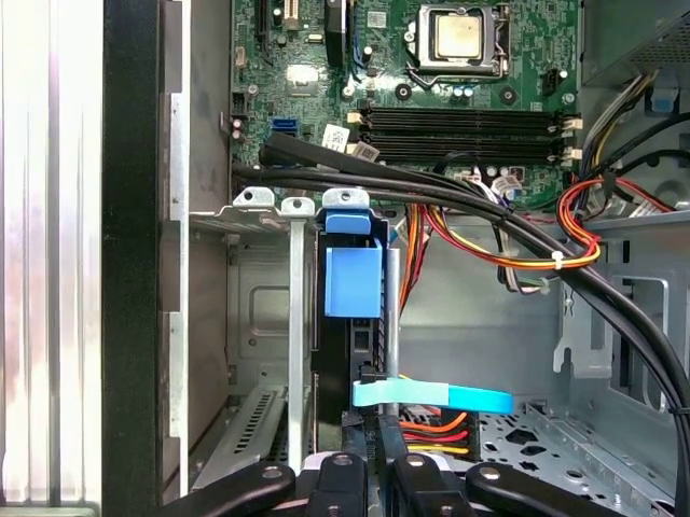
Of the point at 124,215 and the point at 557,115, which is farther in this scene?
the point at 557,115

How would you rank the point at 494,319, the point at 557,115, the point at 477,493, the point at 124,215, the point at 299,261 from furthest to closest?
1. the point at 494,319
2. the point at 557,115
3. the point at 299,261
4. the point at 124,215
5. the point at 477,493

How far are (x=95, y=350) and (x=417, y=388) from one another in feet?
0.88

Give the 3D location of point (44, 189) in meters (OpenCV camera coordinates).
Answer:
(-0.222, -0.056, 0.312)

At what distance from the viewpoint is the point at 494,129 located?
0.30 metres

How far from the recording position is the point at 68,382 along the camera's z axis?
317 mm

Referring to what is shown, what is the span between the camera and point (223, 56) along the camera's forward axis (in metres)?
0.28

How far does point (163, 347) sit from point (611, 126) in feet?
1.04

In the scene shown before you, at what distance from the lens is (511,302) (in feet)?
1.06

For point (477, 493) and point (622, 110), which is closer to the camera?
point (477, 493)

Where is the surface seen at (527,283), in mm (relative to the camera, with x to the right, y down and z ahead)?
(120, 13, 280)

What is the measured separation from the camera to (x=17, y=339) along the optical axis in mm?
314

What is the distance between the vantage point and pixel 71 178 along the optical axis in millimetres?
313

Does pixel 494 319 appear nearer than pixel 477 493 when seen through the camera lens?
No

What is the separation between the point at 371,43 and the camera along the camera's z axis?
300 mm

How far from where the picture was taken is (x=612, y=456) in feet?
0.81

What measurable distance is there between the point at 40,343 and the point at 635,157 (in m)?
0.47

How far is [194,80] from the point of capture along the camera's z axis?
22.1 centimetres

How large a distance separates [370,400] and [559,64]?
0.28 metres

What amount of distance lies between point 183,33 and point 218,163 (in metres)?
0.12

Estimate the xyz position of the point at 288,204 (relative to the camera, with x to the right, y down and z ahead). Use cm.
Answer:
(-2.1, -2.2, 15.9)

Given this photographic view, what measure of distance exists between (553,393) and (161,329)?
0.29 metres

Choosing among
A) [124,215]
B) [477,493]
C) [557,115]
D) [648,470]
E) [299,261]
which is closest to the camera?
[477,493]
